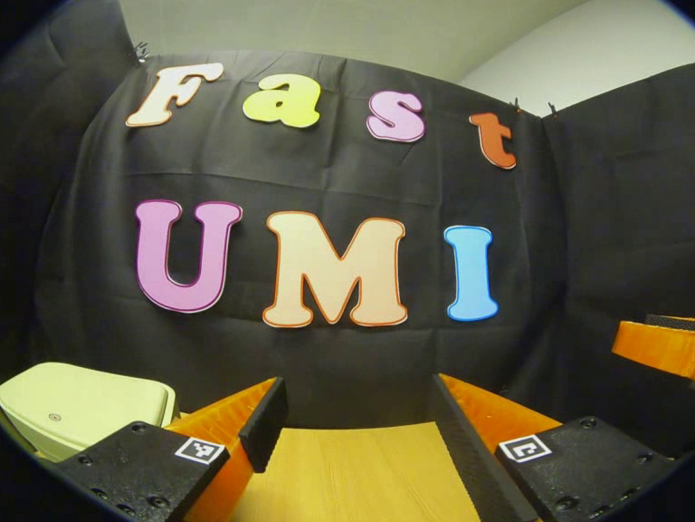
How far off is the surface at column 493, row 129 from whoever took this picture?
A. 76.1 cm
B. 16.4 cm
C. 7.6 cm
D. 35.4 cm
A

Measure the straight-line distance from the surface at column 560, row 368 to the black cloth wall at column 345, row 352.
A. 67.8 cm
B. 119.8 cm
A

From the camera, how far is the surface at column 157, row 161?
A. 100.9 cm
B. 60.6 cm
B

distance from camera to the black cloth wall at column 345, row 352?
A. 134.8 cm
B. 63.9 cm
B

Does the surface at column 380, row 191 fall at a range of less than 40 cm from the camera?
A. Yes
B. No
B

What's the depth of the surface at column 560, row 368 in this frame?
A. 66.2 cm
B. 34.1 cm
A

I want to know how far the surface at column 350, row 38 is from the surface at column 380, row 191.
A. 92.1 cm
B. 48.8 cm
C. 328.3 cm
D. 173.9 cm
D

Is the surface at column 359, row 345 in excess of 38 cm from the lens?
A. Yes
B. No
A

